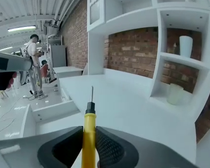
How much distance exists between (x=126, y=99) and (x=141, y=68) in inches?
18.90

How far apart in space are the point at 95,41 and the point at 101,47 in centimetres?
11.2

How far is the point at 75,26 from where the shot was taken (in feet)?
5.281

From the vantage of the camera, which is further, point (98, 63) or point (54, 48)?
point (54, 48)

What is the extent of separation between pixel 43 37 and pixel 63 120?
5.918 metres

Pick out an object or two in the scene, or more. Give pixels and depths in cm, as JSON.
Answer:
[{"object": "person", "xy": [35, 62], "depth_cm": 121.4}, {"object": "screwdriver", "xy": [88, 146], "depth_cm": 8.5}, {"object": "drawer", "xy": [54, 109], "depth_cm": 34.0}]

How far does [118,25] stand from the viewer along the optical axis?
1.920 feet

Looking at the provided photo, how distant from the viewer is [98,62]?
37.85 inches

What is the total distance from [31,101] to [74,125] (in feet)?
6.970

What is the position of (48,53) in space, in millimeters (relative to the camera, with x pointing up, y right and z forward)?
(1311, -2214, 2388)

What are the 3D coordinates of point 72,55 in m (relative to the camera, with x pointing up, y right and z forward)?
(0.874, -0.937, 2.025)

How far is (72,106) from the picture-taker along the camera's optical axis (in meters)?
0.421

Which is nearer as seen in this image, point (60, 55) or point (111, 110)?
point (111, 110)

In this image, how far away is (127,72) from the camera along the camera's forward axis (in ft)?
2.810

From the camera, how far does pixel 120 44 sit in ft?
2.799

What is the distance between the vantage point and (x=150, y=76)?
2.225 feet

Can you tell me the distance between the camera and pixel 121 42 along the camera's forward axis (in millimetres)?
842

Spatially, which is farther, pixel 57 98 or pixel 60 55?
pixel 60 55
